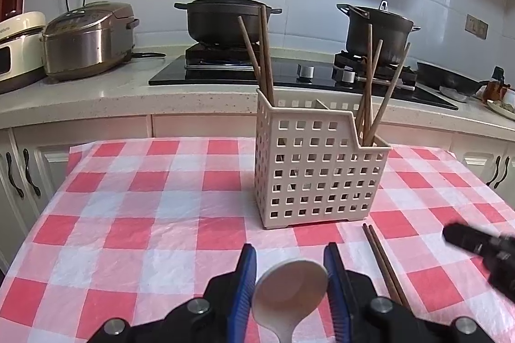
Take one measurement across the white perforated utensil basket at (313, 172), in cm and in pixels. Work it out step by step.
Real size ≈ 16.2 cm
Edge pixels: (322, 91), (322, 221)
Apparent size = 221 - 91 = 130 px
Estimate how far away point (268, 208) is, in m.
0.315
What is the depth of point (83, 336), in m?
0.172
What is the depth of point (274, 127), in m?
0.264
